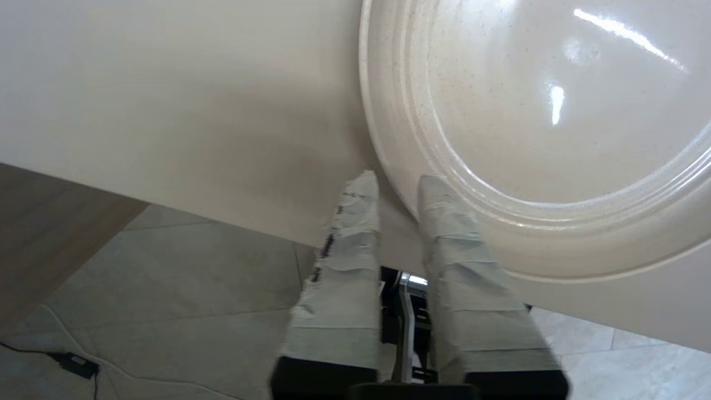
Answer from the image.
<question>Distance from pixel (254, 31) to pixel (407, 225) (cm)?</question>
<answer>11.0 centimeters.</answer>
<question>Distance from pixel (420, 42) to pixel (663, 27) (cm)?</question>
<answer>10.3 centimeters.</answer>
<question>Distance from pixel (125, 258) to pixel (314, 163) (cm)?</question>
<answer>127.1 centimeters.</answer>
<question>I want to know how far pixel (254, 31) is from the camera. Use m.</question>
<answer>0.169 meters.</answer>
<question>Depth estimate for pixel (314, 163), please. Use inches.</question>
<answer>7.5 inches.</answer>
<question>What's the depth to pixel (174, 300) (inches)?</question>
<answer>51.0 inches.</answer>
